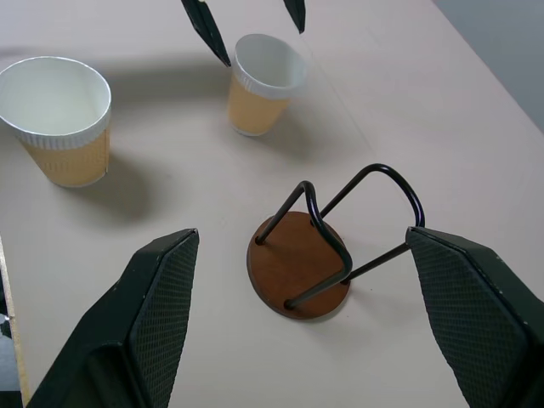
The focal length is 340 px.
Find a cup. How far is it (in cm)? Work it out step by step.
Position in the image: (55, 99)
Opposite edges: (55, 57), (55, 183)
Size in pixels = 183 - 57 = 126 px
Actual size ≈ 10.0 cm
Distance from the camera = focal length × actual size / size in pixels = 340 × 10.0 / 126 = 27.0 cm
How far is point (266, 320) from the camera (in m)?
0.294
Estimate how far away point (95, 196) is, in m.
0.297
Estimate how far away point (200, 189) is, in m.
0.332
